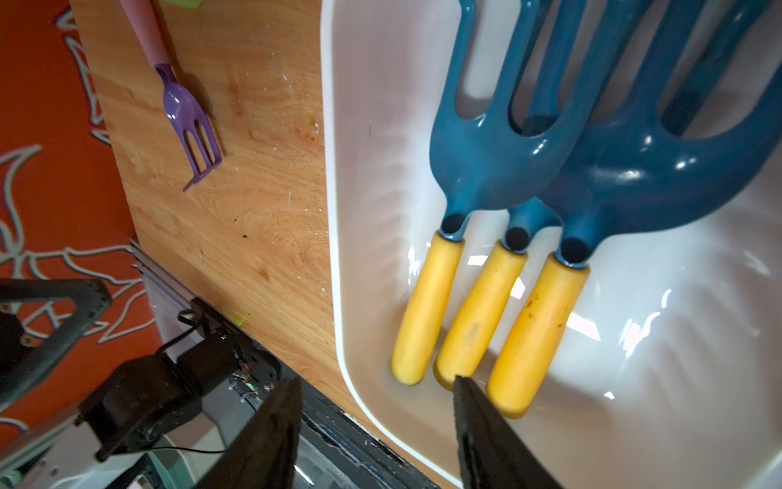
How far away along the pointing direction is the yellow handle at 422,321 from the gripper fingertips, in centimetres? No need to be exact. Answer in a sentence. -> The yellow handle at 422,321 lies ahead of the gripper tips, along the gripper axis, by 7 cm.
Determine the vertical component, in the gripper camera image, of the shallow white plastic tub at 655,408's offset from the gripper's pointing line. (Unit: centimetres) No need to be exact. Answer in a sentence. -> In the gripper's frame, the shallow white plastic tub sits relative to its pointing line, up or down, at 5 cm down.
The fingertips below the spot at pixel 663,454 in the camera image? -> No.
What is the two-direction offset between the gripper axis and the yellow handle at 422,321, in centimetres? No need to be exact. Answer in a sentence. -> In the gripper's own frame, pointing the fingers straight at the yellow handle at 422,321 calls for a shift of 2 cm right and 3 cm down.
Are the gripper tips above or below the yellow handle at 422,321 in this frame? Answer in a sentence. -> The gripper tips appear below the yellow handle at 422,321 in the frame.
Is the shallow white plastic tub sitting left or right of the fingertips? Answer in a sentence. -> With the gripper as reference, the shallow white plastic tub sits to the right.
